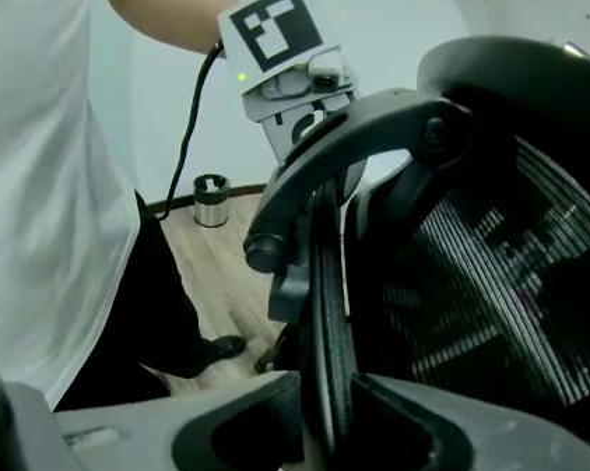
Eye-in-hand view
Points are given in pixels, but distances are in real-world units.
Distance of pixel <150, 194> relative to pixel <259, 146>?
It comes to 0.89m.
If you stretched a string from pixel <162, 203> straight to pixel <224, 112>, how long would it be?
About 0.79m apart.
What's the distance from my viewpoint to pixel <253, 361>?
Looks like 0.96m.
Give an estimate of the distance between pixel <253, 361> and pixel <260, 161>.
1.50m or so.
